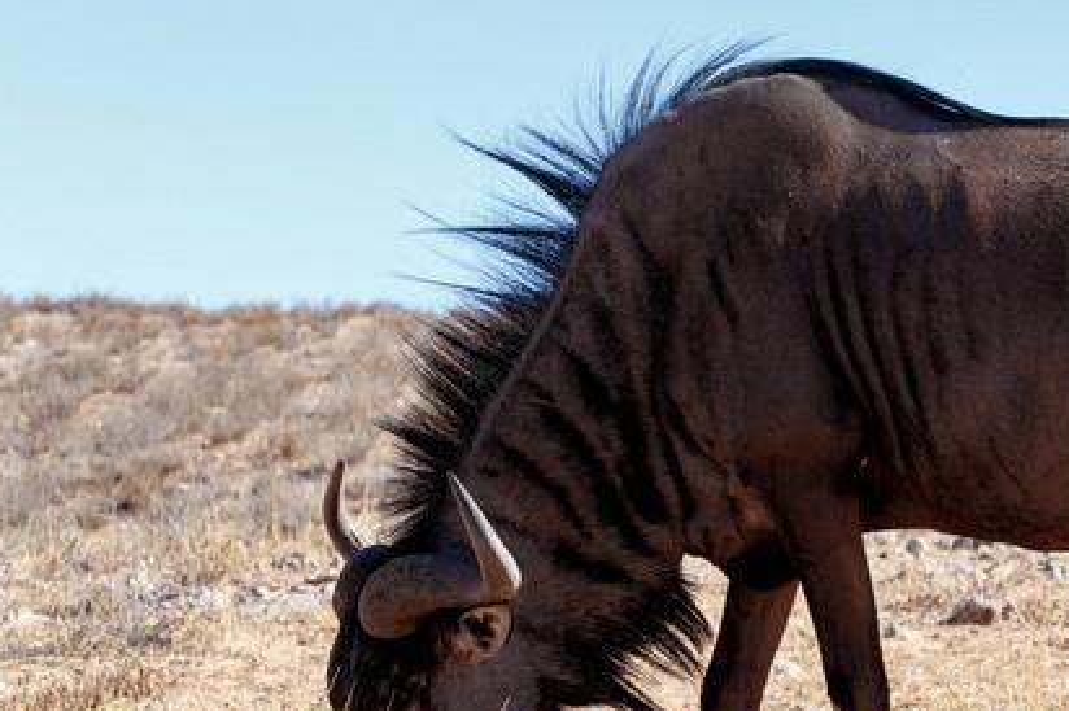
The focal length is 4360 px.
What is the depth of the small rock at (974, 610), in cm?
2273.4
